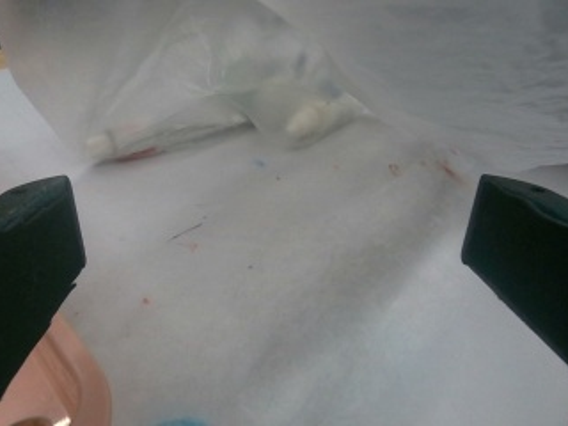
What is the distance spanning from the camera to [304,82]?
1.050 feet

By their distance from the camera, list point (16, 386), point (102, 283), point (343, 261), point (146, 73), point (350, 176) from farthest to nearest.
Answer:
point (350, 176) > point (146, 73) > point (343, 261) > point (102, 283) > point (16, 386)

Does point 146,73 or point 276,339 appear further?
point 146,73

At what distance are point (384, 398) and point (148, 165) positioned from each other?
207 millimetres

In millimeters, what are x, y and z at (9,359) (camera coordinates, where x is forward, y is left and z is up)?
(61, 46, -25)

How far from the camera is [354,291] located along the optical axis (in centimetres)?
21.8

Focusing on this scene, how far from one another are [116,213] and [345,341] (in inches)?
6.10

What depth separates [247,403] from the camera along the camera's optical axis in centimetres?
16.8

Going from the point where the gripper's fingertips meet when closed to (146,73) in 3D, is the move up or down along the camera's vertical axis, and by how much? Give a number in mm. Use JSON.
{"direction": "up", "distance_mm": 92}

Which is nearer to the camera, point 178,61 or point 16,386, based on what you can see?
point 16,386

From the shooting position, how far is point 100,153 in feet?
0.893

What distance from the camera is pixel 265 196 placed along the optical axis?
26.3 cm

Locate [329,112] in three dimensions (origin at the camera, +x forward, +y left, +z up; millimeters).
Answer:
(334, -38, 86)

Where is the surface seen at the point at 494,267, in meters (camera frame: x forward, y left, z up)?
(0.084, -0.044, -0.011)

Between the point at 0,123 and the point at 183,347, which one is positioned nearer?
the point at 183,347

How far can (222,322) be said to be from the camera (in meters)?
0.194

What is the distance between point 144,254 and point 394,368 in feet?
0.476

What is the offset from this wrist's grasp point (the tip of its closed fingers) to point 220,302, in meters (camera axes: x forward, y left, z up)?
(0.094, 0.030, -0.052)

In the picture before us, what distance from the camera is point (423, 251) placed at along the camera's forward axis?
0.814ft

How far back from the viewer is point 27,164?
256 millimetres

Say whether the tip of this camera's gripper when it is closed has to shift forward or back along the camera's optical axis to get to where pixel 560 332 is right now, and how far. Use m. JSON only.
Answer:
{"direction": "back", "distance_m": 0.036}

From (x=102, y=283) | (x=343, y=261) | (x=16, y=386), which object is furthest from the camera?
(x=343, y=261)

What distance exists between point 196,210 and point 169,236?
27 mm

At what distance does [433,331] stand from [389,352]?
0.030m

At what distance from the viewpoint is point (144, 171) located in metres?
0.265

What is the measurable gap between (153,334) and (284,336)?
0.065 m

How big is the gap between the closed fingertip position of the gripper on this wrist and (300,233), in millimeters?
138
